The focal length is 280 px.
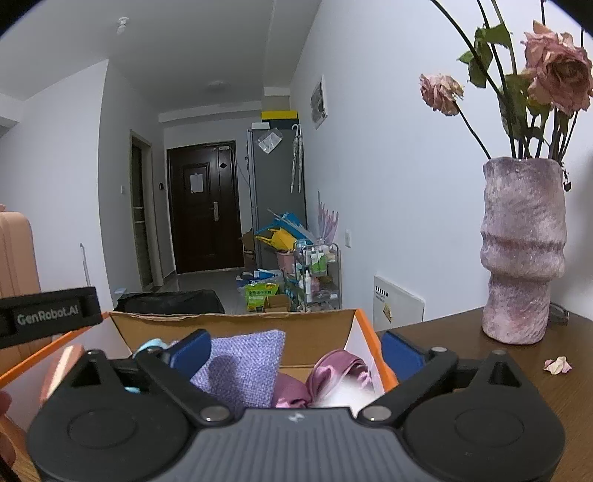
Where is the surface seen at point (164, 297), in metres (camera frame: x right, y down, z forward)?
(-0.530, 0.120, 1.011)

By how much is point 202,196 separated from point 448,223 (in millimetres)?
4183

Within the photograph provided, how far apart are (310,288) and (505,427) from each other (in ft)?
6.055

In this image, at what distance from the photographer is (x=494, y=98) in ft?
1.427

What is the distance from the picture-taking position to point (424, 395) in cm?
6.3

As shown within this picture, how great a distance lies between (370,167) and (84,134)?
2578 mm

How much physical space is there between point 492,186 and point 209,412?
1.242ft

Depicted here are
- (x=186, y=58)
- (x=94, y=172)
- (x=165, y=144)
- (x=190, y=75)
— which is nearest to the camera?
(x=94, y=172)

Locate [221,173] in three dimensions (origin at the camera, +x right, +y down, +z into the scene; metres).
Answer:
(-1.242, -1.553, 4.240)

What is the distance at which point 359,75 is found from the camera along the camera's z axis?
1.130 meters

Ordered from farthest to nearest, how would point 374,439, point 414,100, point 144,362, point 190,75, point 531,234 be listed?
point 190,75 → point 414,100 → point 531,234 → point 144,362 → point 374,439

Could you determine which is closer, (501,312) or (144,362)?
(144,362)

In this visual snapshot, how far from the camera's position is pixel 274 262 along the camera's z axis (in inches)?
109.51

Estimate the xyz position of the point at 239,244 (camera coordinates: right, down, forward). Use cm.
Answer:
(-95.8, -38.9, 454.2)

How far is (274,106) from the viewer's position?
10.349ft

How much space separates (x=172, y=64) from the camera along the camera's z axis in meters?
2.228

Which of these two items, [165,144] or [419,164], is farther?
[165,144]

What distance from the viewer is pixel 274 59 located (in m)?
2.339

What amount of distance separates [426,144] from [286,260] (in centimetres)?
177.4

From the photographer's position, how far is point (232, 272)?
171.82 inches

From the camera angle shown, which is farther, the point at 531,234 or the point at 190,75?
the point at 190,75

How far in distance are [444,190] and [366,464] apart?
86.5 cm

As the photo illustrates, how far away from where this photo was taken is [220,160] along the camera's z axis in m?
4.191
